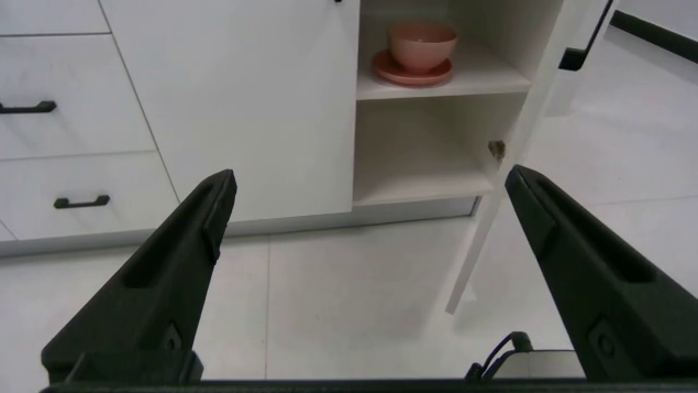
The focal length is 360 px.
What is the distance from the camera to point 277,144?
2.325ft

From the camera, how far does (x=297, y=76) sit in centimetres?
62.7

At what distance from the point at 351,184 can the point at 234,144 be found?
10.12 inches

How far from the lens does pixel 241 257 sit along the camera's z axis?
85.1 centimetres

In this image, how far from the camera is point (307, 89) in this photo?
2.112 feet

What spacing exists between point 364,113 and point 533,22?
472 mm

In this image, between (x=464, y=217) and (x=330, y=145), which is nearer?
(x=330, y=145)

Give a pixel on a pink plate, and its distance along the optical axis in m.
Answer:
[410, 78], 0.710 m

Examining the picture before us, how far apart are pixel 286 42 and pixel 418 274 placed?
22.17 inches

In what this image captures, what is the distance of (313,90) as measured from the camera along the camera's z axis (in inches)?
25.46

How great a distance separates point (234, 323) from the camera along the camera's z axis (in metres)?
0.74

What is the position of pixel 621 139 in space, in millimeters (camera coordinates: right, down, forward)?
(976, -205, 1289)

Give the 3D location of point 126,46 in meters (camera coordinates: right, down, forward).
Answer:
(-0.352, -0.237, 0.572)

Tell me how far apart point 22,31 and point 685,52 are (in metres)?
2.59

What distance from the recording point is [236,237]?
2.913 feet

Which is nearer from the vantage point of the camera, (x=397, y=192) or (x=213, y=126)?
(x=213, y=126)

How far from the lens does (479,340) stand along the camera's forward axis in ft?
2.40

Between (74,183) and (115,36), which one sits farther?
(74,183)
